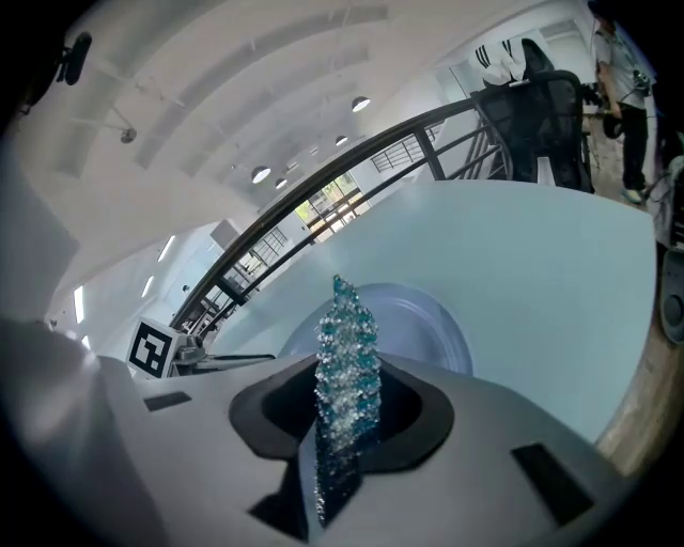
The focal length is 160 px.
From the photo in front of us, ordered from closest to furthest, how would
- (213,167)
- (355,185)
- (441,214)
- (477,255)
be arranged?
(477,255), (441,214), (213,167), (355,185)

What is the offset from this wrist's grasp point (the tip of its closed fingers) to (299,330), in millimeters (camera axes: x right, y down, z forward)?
(-67, 46, 149)

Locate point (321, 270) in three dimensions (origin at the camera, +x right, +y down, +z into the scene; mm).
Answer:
(-74, -2, 510)

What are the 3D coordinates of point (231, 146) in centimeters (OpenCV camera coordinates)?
(-287.5, -317.9, 298.7)

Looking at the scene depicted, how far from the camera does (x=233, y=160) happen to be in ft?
11.519

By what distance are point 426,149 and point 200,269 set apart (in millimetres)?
6847

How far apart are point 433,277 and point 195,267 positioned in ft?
22.825

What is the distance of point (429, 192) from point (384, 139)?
1.497 feet

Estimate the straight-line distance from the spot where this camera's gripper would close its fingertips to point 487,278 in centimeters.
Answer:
20.4

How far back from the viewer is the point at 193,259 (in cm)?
446.7

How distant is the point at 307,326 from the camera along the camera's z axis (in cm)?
25.8

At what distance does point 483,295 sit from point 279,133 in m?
5.879

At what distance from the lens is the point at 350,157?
0.683 meters

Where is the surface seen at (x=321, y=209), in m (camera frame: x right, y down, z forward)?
(-1.053, -2.805, 7.022)

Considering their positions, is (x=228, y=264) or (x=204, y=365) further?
(x=228, y=264)

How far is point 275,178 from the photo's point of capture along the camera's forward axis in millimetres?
5602

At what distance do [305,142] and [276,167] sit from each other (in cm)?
140.5

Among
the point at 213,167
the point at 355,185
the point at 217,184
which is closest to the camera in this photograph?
the point at 213,167

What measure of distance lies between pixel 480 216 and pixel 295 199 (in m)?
0.727

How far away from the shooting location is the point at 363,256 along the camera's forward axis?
1.348 feet

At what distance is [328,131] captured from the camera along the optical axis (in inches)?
195.59

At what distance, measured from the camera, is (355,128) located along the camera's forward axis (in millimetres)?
5323

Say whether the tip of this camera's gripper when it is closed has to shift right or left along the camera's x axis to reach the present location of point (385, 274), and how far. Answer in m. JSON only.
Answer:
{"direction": "right", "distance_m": 0.087}

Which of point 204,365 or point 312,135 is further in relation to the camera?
point 312,135

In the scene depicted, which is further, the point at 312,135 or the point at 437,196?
the point at 312,135

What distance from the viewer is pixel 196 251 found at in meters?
4.416

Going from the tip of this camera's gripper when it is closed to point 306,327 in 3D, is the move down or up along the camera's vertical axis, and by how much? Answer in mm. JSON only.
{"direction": "down", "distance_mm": 40}
